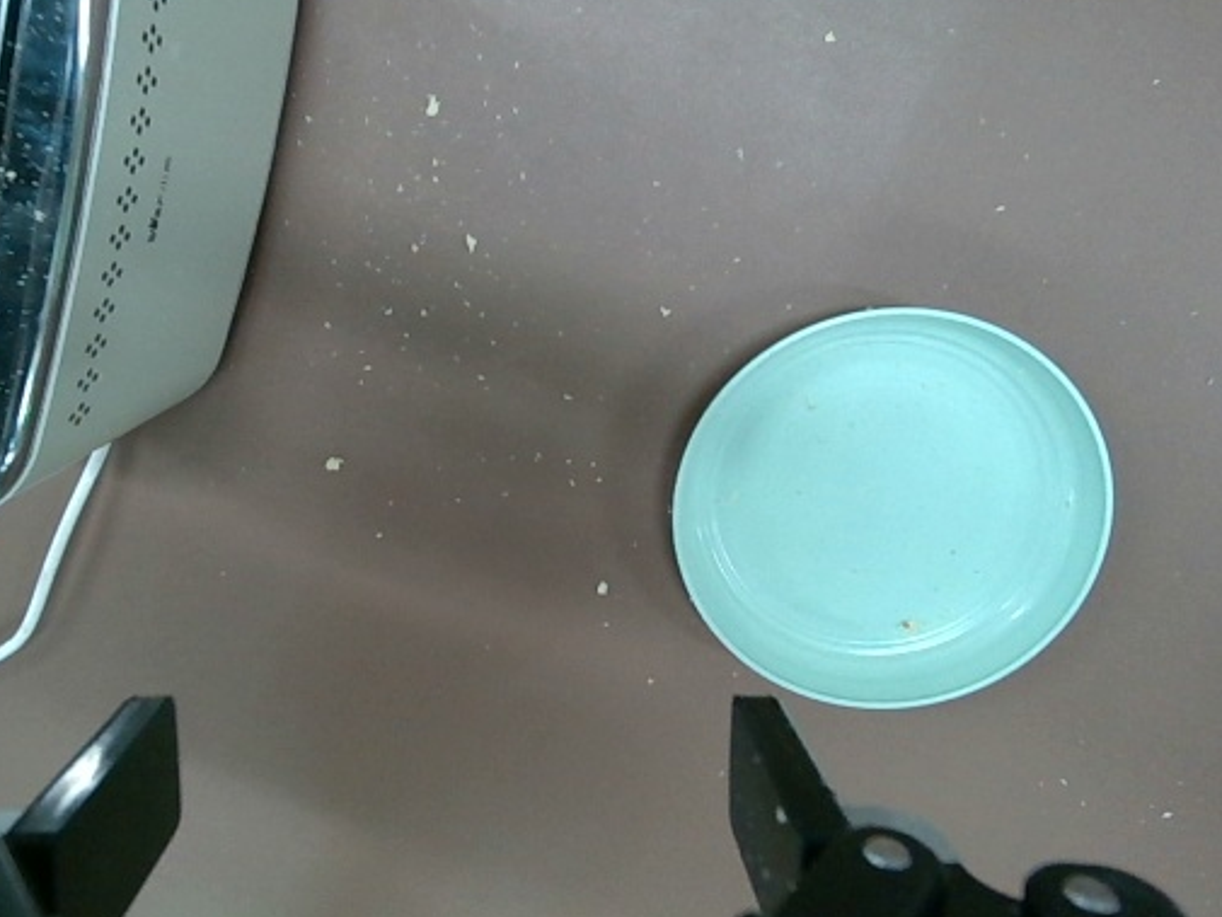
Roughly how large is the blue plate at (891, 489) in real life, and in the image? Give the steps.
Actual span ~ 19.7 cm
Edges: (676, 509), (1111, 509)
Span in the image = 1111 - 676 = 435 px
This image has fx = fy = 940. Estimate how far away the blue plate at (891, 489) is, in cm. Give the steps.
Depth = focal length * actual span / span in the image = 940 * 19.7 / 435 = 42.6 cm
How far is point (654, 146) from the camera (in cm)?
43.0
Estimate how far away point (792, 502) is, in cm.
45.6
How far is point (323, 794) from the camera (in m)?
0.526
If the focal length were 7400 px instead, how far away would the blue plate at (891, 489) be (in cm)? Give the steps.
Depth = focal length * actual span / span in the image = 7400 * 19.7 / 435 = 335.1 cm
